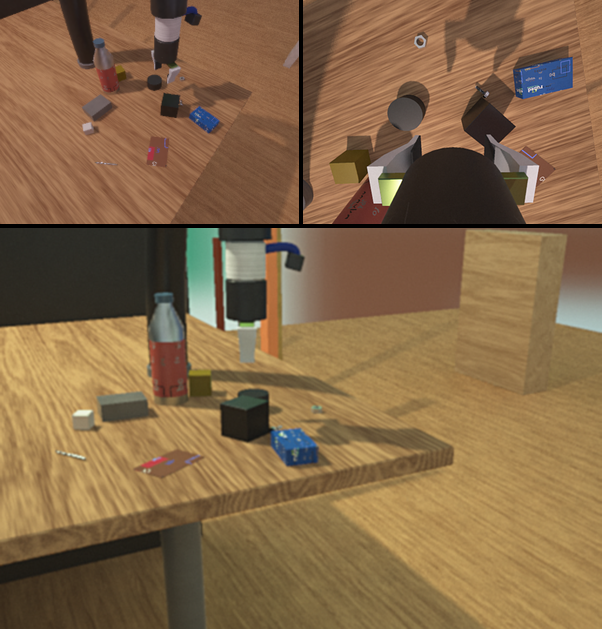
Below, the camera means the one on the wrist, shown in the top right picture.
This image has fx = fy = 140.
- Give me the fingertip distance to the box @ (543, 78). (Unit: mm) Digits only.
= 172
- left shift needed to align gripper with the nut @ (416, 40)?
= Yes
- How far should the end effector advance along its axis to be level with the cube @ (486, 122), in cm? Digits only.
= 5.7
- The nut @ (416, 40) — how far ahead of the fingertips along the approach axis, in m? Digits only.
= 0.098
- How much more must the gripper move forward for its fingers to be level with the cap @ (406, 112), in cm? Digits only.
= 7.7
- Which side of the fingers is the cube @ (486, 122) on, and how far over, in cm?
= 4.7 to the right
